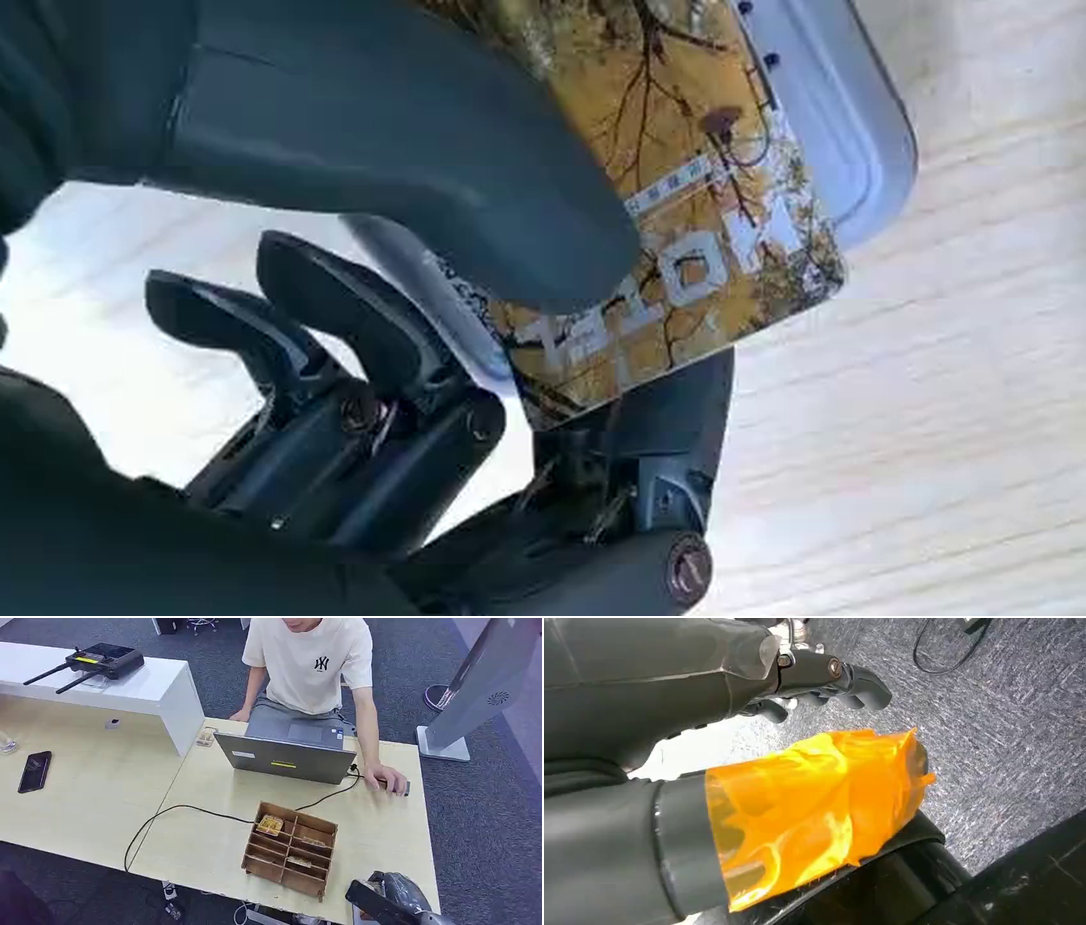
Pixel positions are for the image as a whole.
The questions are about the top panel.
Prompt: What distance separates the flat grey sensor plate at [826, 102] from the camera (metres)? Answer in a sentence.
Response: The flat grey sensor plate at [826, 102] has a depth from the camera of 0.135 metres.

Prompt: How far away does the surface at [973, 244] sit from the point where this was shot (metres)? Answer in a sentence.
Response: The surface at [973, 244] has a depth from the camera of 0.158 metres.

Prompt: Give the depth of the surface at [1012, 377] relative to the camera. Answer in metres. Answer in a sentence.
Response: From the viewpoint of this photo, the surface at [1012, 377] is 0.171 metres away.

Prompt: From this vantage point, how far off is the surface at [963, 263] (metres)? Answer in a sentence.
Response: From where the picture was taken, the surface at [963, 263] is about 0.160 metres away.

